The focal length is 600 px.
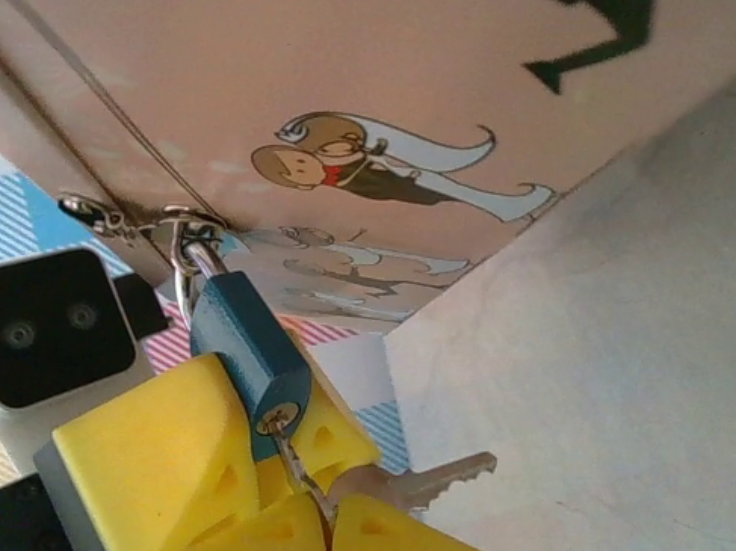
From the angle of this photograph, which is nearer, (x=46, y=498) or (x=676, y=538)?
(x=46, y=498)

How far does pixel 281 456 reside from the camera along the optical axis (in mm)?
101

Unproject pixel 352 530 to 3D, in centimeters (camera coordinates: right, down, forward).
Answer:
(-0.2, 3.4, 7.8)

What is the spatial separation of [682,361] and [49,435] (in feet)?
0.616

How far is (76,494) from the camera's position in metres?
0.106

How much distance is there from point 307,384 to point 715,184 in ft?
0.405

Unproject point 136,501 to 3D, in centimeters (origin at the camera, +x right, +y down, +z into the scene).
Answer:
(-3.8, 3.7, 9.2)

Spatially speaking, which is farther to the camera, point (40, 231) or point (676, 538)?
point (40, 231)

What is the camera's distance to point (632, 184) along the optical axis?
0.622 feet

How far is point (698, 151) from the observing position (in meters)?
0.162

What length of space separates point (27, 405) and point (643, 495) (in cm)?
20.9

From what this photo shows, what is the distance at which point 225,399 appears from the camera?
0.094 meters

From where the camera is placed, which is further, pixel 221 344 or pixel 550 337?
pixel 550 337

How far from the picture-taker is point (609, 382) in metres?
0.226

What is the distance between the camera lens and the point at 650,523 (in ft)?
0.720

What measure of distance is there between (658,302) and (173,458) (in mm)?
157

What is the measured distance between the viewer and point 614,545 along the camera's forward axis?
247 mm

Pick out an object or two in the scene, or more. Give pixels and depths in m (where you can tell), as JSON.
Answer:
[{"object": "key", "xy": [296, 465], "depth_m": 0.100}, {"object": "pink tin", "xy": [339, 79]}, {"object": "padlock", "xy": [245, 338], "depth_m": 0.093}]
